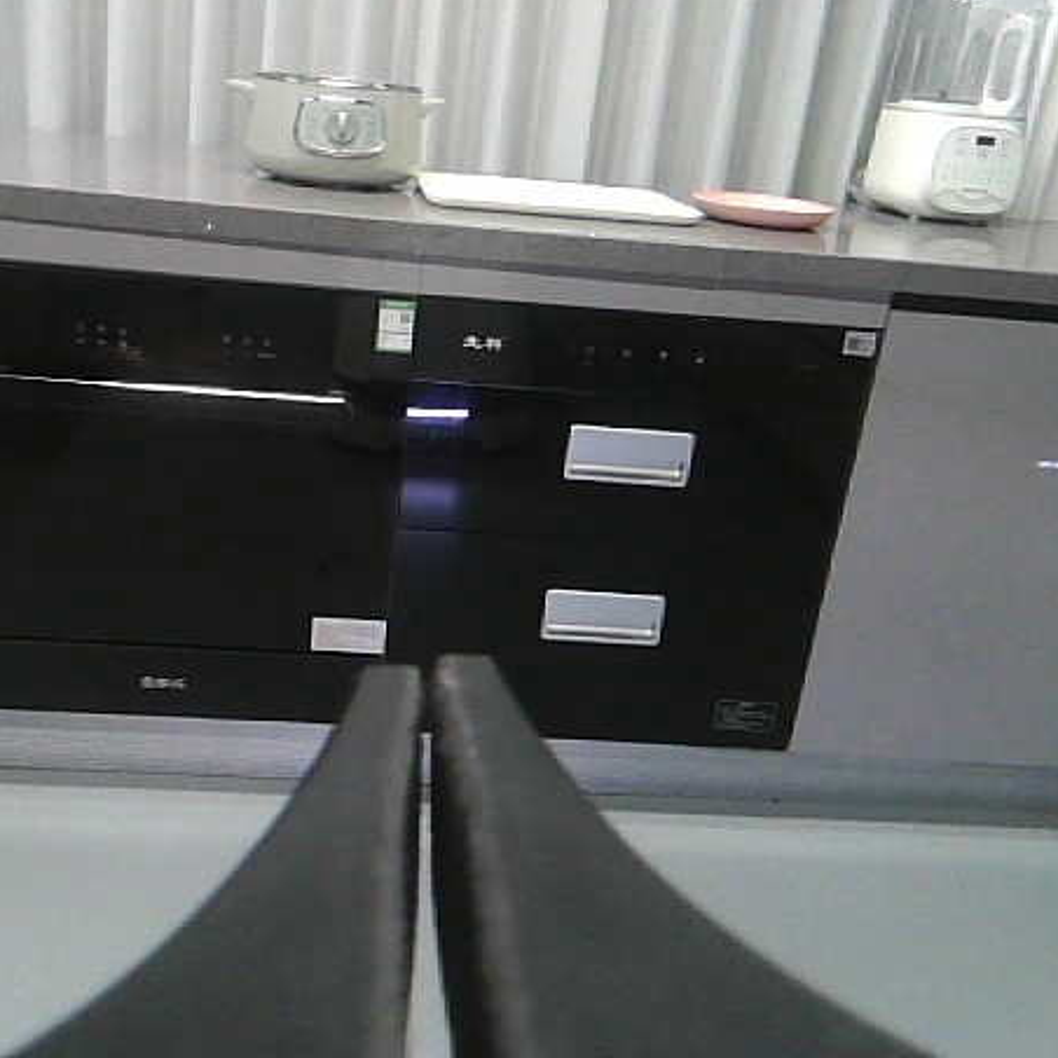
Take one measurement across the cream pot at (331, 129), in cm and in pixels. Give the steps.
Physical size ≈ 23.5 cm
Edges: (248, 122), (422, 138)
Size in the image = √((422 − 248)² + (138 − 122)²) = 175 px
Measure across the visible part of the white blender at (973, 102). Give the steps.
Physical size ≈ 22.7 cm
Edges: (885, 88), (1023, 110)
Size in the image = √((1023 − 885)² + (110 − 88)²) = 140 px
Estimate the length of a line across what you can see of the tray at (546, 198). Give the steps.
Physical size ≈ 38.5 cm
Edges: (416, 187), (701, 212)
Size in the image = √((701 − 416)² + (212 − 187)²) = 286 px
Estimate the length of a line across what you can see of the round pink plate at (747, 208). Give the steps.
Physical size ≈ 17.9 cm
Edges: (695, 202), (830, 219)
Size in the image = √((830 − 695)² + (219 − 202)²) = 136 px
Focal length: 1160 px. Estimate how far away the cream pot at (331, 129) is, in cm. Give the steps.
Distance from the camera = focal length × physical size ÷ size in the image = 1160 × 23.5 ÷ 175 = 155.8 cm
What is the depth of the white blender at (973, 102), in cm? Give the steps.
Distance from the camera = focal length × physical size ÷ size in the image = 1160 × 22.7 ÷ 140 = 188.1 cm
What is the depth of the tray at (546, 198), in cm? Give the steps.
Distance from the camera = focal length × physical size ÷ size in the image = 1160 × 38.5 ÷ 286 = 156.2 cm
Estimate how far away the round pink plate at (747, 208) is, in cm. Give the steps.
Distance from the camera = focal length × physical size ÷ size in the image = 1160 × 17.9 ÷ 136 = 152.7 cm
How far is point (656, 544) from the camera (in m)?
1.536
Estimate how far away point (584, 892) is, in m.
0.076
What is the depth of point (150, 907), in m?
1.394
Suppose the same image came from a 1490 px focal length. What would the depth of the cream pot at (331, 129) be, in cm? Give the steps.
Distance from the camera = focal length × physical size ÷ size in the image = 1490 × 23.5 ÷ 175 = 200.1 cm
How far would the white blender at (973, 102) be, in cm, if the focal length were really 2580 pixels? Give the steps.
Distance from the camera = focal length × physical size ÷ size in the image = 2580 × 22.7 ÷ 140 = 418.3 cm
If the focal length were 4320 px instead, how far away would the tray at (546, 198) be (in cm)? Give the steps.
Distance from the camera = focal length × physical size ÷ size in the image = 4320 × 38.5 ÷ 286 = 581.5 cm
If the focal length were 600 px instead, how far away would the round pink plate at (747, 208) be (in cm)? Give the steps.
Distance from the camera = focal length × physical size ÷ size in the image = 600 × 17.9 ÷ 136 = 79.0 cm
